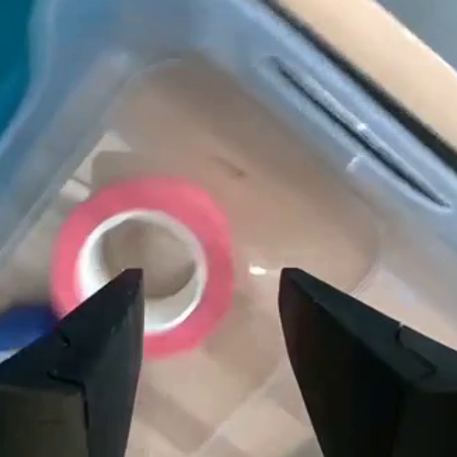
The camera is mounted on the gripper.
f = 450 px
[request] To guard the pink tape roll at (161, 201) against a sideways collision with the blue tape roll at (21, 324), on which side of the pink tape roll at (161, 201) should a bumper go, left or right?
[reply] Left
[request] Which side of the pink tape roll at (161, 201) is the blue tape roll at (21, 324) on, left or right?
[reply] Left
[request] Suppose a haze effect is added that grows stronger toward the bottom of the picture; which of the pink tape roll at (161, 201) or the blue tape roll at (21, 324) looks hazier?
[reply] The blue tape roll
